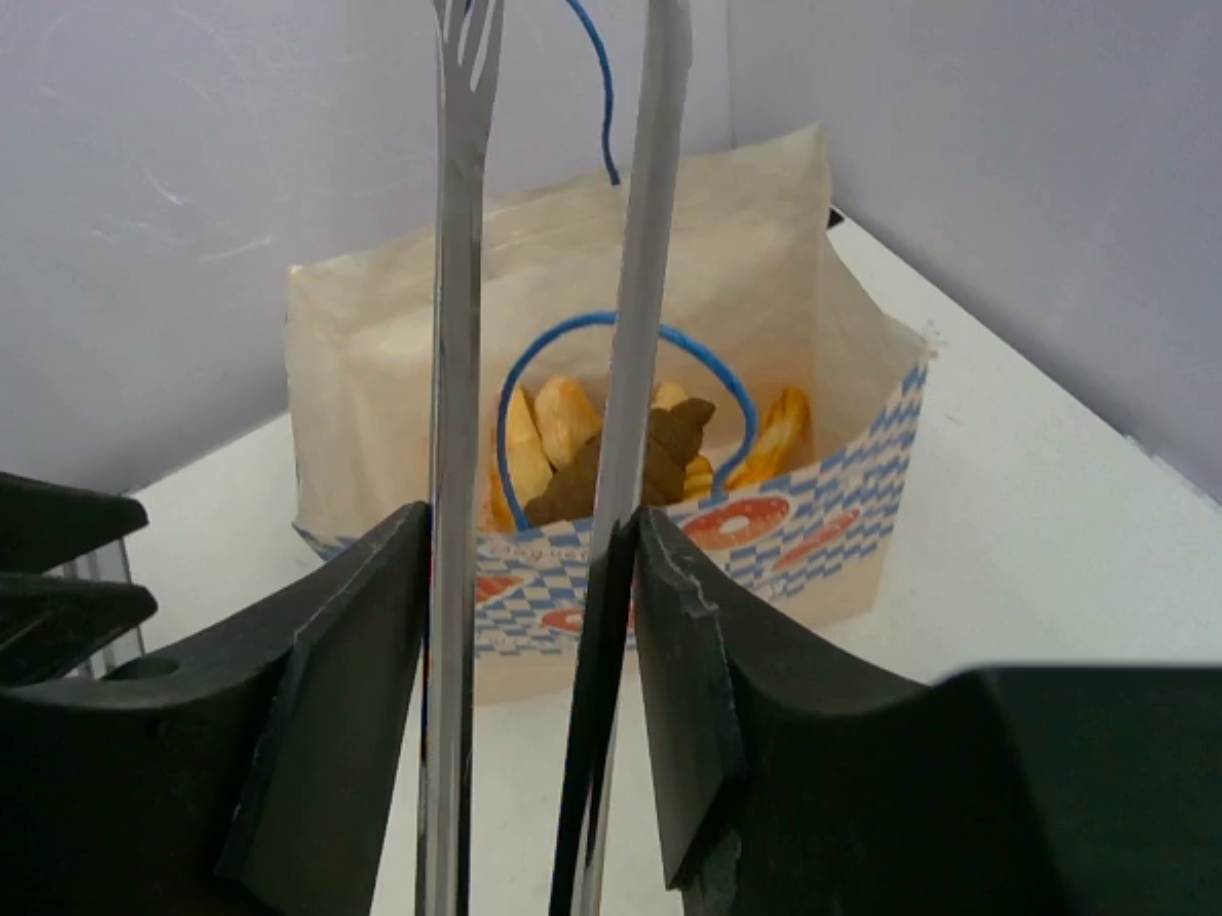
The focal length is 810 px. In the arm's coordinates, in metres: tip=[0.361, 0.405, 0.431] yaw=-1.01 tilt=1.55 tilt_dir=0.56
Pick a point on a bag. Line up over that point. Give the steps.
Bag: pixel (758, 288)
Spot straight below the gripper: (678, 889)
Error right in the image: about 0.083 m
Error up in the image: about 0.282 m
Image right, in the arm's axes = (cos(yaw), sin(yaw)) = (cos(-1.01), sin(-1.01)) = (0.532, -0.847)
Image up, in the arm's axes = (-sin(yaw), cos(yaw)) = (0.847, 0.532)
Move = error right * image right + error up * image up = 0.083 * (0.532, -0.847) + 0.282 * (0.847, 0.532) = (0.283, 0.080) m
Goal = tip + move = (0.361, 0.405) + (0.283, 0.080) = (0.644, 0.485) m
Distance to move = sqrt(0.283^2 + 0.080^2) = 0.294 m
Lined up before the move (within 0.02 m)? 0.294 >= 0.02, so no
